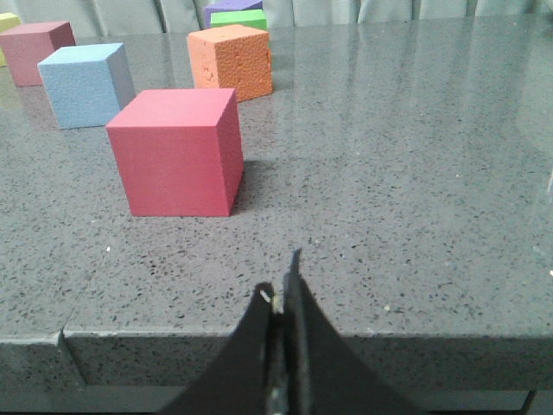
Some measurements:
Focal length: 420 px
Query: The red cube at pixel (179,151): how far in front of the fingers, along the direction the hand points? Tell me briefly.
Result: The red cube at pixel (179,151): 0.133 m.
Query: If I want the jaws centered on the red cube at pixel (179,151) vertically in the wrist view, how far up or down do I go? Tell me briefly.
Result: 0.011 m up relative to the gripper axis.
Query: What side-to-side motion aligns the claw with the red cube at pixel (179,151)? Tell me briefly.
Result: I'd say 0.057 m left.
